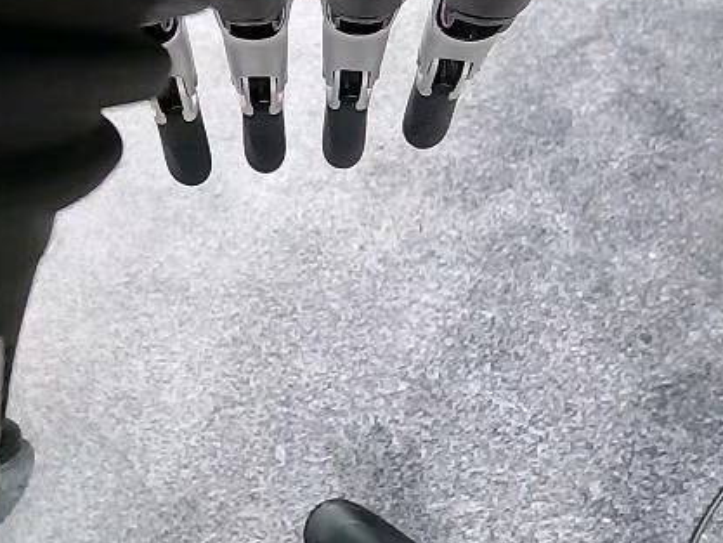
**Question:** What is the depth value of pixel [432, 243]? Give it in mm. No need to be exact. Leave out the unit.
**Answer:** 627

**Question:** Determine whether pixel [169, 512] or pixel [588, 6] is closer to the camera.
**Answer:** pixel [169, 512]

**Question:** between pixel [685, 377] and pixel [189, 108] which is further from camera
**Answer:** pixel [685, 377]

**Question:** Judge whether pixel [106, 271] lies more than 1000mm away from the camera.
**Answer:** No.

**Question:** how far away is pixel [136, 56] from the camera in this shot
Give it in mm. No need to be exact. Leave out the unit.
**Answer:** 63

